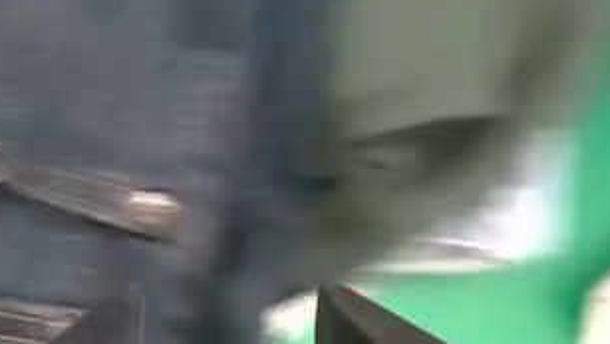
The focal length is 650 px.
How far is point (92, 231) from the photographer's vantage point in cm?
17.3

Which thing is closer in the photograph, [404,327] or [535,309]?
[404,327]

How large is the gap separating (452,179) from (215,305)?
0.080m

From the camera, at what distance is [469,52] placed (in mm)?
197

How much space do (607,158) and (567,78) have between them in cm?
13.3

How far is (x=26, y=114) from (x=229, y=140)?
0.062 metres

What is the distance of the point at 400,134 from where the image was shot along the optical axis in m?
0.197

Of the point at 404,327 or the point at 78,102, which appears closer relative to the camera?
the point at 404,327

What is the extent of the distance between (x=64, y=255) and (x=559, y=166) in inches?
9.36

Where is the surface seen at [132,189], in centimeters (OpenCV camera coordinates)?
(-4.9, 0.5, 17.6)

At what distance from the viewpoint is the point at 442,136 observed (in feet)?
0.661

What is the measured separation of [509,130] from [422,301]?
0.373 ft

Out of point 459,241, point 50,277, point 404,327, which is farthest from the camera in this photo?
point 459,241

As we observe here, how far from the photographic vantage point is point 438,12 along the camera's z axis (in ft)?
0.635

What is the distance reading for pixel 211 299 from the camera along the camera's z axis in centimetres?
18.2

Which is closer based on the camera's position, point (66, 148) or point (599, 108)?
point (66, 148)

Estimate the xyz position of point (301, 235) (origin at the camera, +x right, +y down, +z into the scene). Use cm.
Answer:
(-0.2, 2.0, 20.0)

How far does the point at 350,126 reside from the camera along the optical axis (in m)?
0.196

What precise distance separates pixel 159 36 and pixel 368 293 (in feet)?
0.503

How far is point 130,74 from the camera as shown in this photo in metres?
0.186

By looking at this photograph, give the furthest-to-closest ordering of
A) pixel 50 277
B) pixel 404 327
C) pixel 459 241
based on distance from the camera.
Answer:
pixel 459 241 → pixel 50 277 → pixel 404 327

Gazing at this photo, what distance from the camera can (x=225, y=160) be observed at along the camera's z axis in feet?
0.602

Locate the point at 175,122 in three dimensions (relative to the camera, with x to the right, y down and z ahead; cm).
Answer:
(-3.7, -1.4, 18.2)
